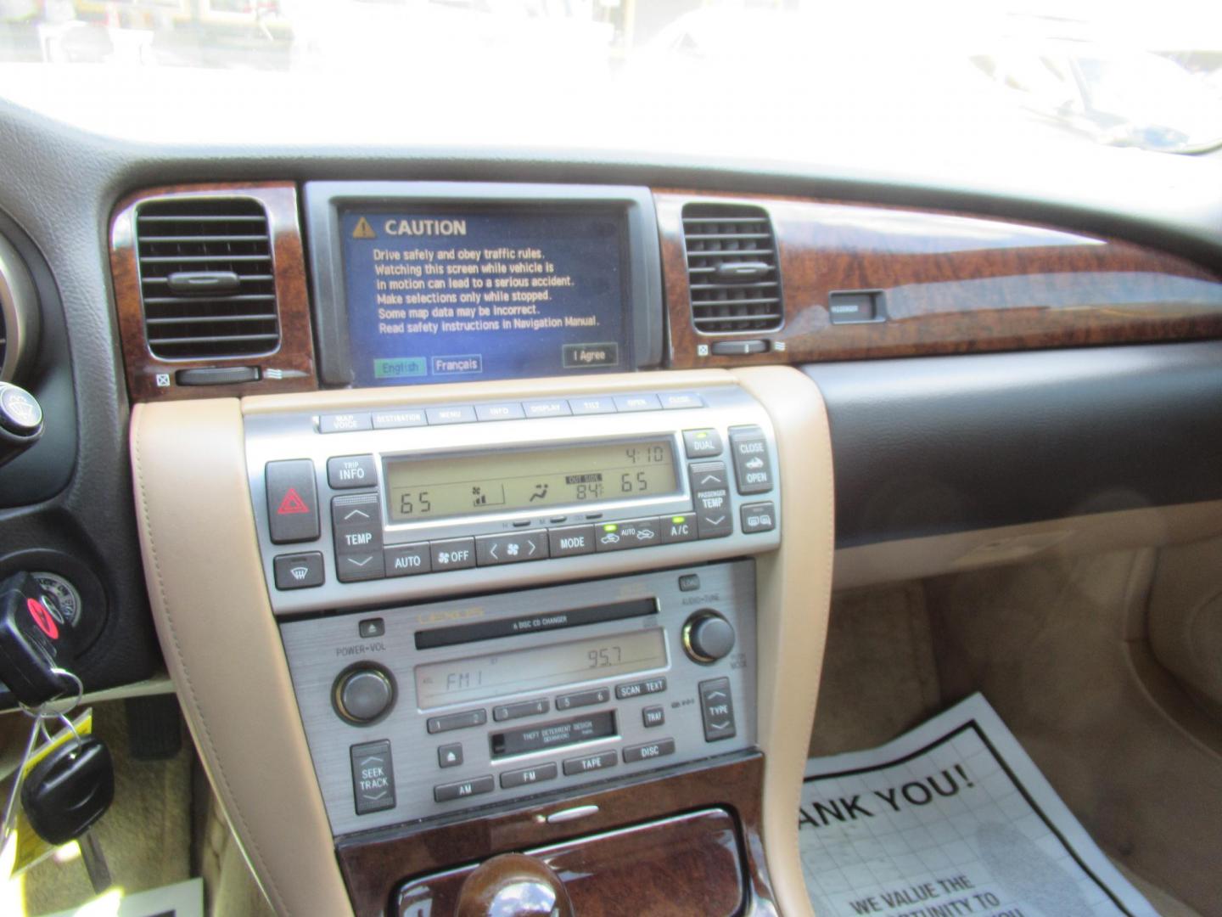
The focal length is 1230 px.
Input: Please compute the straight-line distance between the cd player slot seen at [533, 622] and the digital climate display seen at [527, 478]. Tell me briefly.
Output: They're about 0.079 m apart.
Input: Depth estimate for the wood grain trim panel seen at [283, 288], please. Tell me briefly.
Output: The wood grain trim panel seen at [283, 288] sits about 0.624 m away.
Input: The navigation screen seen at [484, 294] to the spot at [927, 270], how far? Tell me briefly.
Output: The distance is about 0.280 m.
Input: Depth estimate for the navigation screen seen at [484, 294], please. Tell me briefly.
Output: Somewhere near 0.666 m.
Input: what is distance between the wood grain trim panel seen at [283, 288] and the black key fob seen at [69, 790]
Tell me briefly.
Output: Close to 0.260 m.
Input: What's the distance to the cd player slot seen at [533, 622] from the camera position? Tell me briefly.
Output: Approximately 0.647 m.
